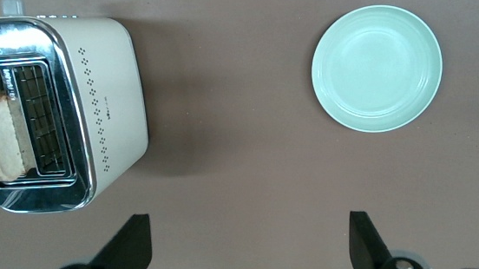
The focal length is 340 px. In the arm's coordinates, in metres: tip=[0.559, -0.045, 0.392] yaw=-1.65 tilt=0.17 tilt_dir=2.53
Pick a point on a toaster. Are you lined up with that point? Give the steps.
Toaster: pixel (67, 82)
Going straight down, the gripper lands at: (287, 75)
Error right in the image: about -0.251 m
Error up in the image: about 0.024 m, after correcting for the viewing angle (in raw pixels, the point is below the landing spot)
Image right, in the arm's axes = (cos(yaw), sin(yaw)) = (cos(-1.65), sin(-1.65)) = (-0.079, -0.997)
Image up, in the arm's axes = (-sin(yaw), cos(yaw)) = (0.997, -0.079)
Move = error right * image right + error up * image up = -0.251 * (-0.079, -0.997) + 0.024 * (0.997, -0.079) = (0.044, 0.248) m
Target = tip + move = (0.559, -0.045) + (0.044, 0.248) = (0.603, 0.203) m
Distance to move = sqrt(0.044^2 + 0.248^2) = 0.252 m
Lined up (within 0.02 m)? 0.252 >= 0.02, so no
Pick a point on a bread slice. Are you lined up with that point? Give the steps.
Bread slice: pixel (13, 154)
Going straight down, the gripper lands at: (287, 75)
Error right in the image: about -0.322 m
Error up in the image: about -0.061 m
Image right, in the arm's axes = (cos(yaw), sin(yaw)) = (cos(-1.65), sin(-1.65)) = (-0.079, -0.997)
Image up, in the arm's axes = (-sin(yaw), cos(yaw)) = (0.997, -0.079)
Move = error right * image right + error up * image up = -0.322 * (-0.079, -0.997) + (-0.061) * (0.997, -0.079) = (-0.035, 0.326) m
Target = tip + move = (0.559, -0.045) + (-0.035, 0.326) = (0.524, 0.281) m
Distance to move = sqrt((-0.035)^2 + 0.326^2) = 0.328 m
Lined up (within 0.02 m)? 0.328 >= 0.02, so no
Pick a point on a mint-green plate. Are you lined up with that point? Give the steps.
Mint-green plate: pixel (377, 59)
Going straight down, the gripper lands at: (287, 75)
Error right in the image: about 0.142 m
Error up in the image: about 0.025 m
Image right, in the arm's axes = (cos(yaw), sin(yaw)) = (cos(-1.65), sin(-1.65)) = (-0.079, -0.997)
Image up, in the arm's axes = (-sin(yaw), cos(yaw)) = (0.997, -0.079)
Move = error right * image right + error up * image up = 0.142 * (-0.079, -0.997) + 0.025 * (0.997, -0.079) = (0.014, -0.144) m
Target = tip + move = (0.559, -0.045) + (0.014, -0.144) = (0.573, -0.189) m
Distance to move = sqrt(0.014^2 + (-0.144)^2) = 0.145 m
Lined up (within 0.02 m)? 0.145 >= 0.02, so no
